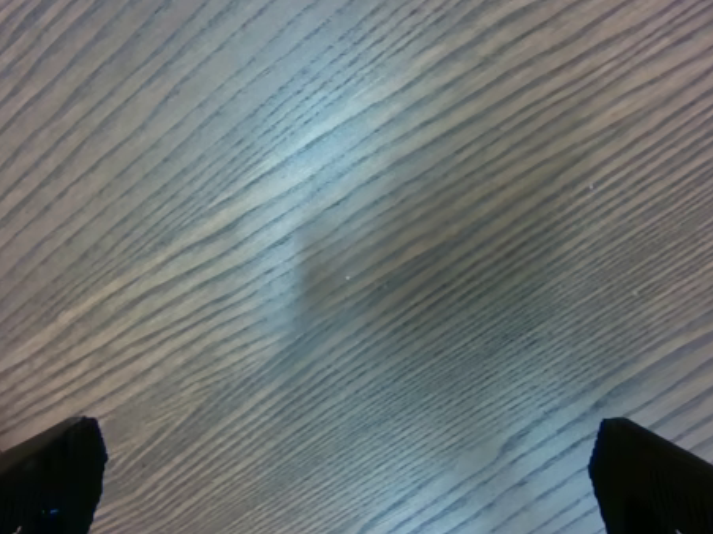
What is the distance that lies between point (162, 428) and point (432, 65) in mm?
210

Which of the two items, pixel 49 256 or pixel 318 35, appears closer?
pixel 318 35

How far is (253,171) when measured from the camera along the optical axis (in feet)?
0.74

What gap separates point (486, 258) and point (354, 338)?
0.07m

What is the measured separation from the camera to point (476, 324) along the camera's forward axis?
0.759ft

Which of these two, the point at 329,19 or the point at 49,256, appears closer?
the point at 329,19

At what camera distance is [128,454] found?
251mm

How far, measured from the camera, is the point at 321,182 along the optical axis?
8.81 inches

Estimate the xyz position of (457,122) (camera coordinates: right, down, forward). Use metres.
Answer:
(0.043, -0.061, 0.217)

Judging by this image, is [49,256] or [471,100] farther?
[49,256]

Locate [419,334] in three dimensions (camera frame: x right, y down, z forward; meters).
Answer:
(0.028, 0.030, 0.233)

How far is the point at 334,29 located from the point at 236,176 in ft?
0.25

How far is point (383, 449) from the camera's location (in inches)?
9.60

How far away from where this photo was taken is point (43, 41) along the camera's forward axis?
0.22m

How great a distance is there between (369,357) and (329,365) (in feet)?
0.06

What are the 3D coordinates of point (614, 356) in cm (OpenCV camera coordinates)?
(11.4, 4.0, 23.1)

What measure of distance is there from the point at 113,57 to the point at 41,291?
114mm

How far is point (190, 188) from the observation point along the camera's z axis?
0.23 metres

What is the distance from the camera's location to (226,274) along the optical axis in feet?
0.77

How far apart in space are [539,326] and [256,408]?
0.445 feet

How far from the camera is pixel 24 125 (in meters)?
0.23
